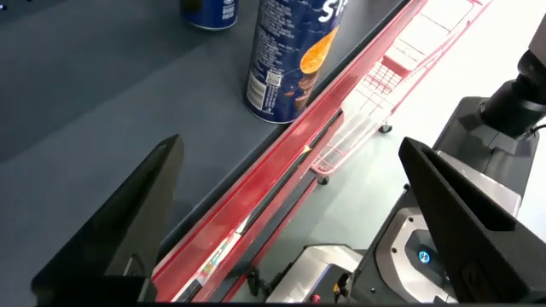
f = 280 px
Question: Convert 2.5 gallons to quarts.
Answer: 2.5 gallons is equal to 10 quarts.

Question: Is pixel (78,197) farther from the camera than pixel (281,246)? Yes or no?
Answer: no

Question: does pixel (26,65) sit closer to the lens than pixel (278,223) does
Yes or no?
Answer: yes

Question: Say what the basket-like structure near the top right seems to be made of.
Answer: Metal wire

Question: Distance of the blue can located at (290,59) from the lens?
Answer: 217 millimeters

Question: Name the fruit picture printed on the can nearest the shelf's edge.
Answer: An orange slice

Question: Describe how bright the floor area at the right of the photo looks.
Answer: Very bright, nearly washed out

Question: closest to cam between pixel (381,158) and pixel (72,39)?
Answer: pixel (72,39)

